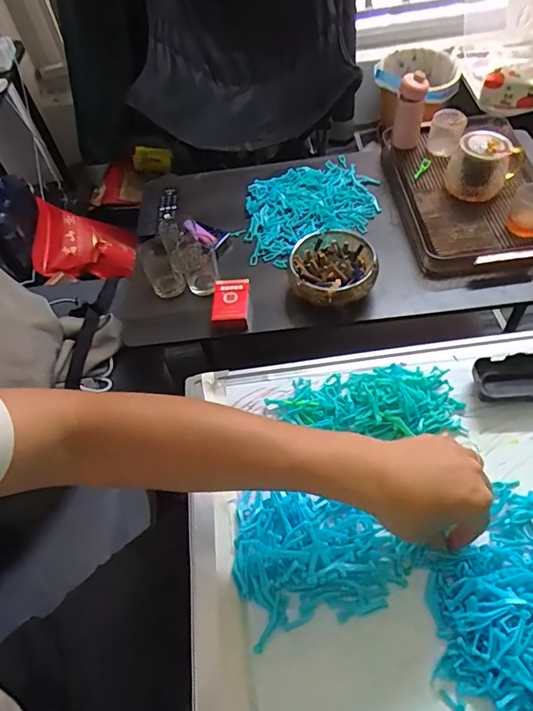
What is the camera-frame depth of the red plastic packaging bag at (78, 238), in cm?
133.6
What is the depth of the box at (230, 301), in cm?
79.2
